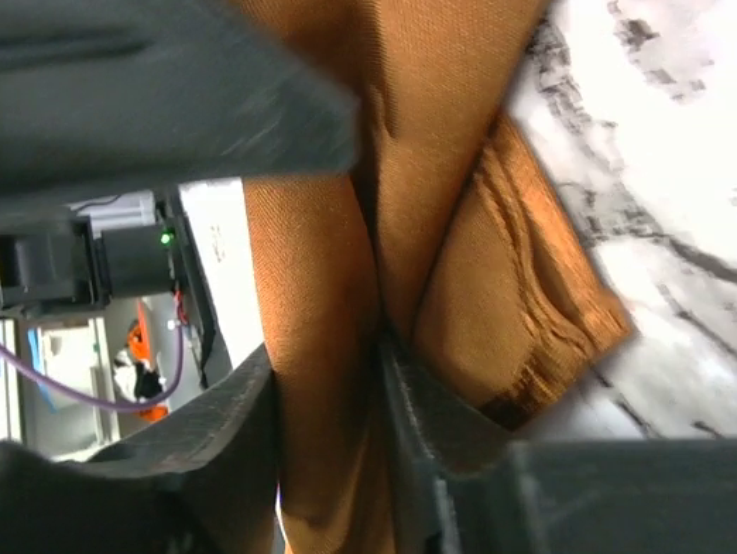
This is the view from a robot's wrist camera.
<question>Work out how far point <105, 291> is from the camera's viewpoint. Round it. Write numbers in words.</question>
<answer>Forty-four centimetres</answer>
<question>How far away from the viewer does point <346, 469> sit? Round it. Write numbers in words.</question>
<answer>Thirteen centimetres</answer>
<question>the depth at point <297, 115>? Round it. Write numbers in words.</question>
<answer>Nine centimetres</answer>
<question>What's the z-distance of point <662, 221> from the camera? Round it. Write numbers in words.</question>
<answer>Eight centimetres</answer>
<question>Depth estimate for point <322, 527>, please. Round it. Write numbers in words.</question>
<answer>Fourteen centimetres</answer>
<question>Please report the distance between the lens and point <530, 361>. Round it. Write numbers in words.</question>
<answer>Ten centimetres</answer>
